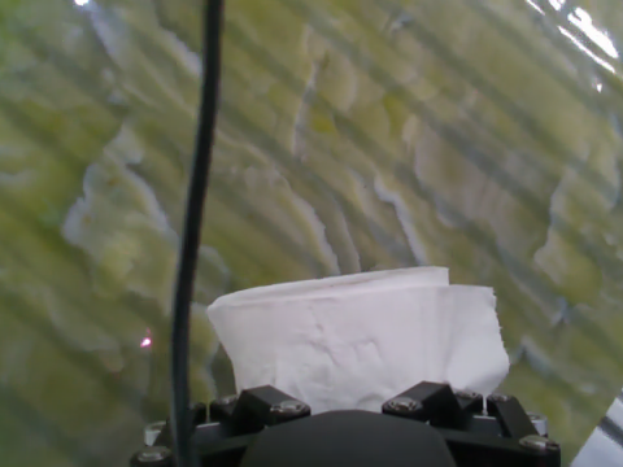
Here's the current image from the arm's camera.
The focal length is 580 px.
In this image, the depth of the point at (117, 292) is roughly 34.3 cm.
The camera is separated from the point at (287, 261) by 35.2 cm.
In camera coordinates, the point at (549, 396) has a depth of 35.5 cm.
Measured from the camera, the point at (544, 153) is 37.1 cm away.
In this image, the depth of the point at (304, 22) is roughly 36.8 cm.
